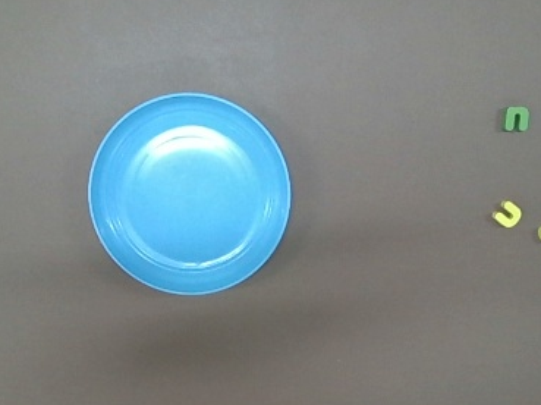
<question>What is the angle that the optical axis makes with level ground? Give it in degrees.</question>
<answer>81</answer>
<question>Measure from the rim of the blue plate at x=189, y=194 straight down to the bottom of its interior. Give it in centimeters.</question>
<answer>1.6</answer>
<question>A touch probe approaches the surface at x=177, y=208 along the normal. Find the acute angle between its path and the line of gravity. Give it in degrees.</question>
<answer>1</answer>
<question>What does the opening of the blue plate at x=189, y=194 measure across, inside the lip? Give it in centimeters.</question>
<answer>18.5</answer>
